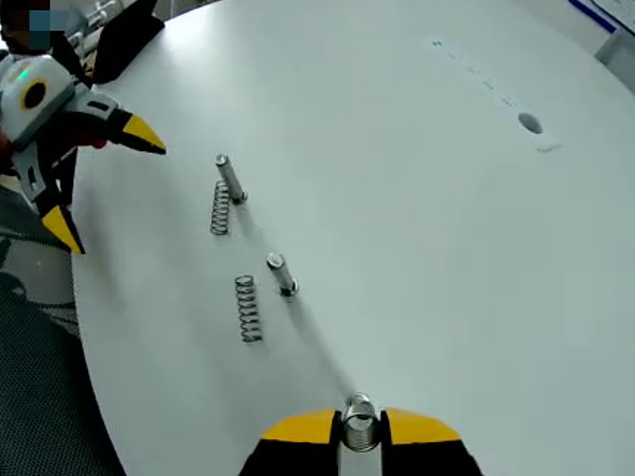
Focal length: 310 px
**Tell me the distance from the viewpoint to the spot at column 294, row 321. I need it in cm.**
23.2

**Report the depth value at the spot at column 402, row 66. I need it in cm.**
37.7

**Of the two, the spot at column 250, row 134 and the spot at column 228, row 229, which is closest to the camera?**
spot at column 228, row 229

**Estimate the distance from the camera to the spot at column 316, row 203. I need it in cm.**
27.8

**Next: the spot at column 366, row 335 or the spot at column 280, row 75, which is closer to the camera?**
spot at column 366, row 335

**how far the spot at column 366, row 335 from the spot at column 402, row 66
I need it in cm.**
36.0

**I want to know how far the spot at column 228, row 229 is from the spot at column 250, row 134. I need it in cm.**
11.9

